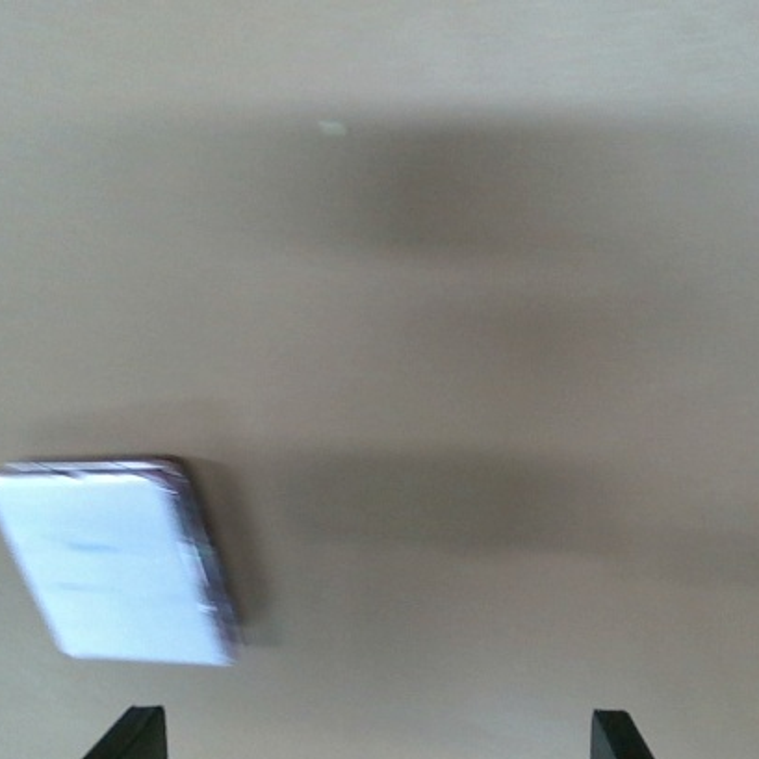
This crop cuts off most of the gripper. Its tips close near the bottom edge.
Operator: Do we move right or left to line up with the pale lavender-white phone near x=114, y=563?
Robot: Easy: left.
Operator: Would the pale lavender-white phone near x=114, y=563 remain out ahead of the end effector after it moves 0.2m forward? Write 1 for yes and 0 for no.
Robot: 0
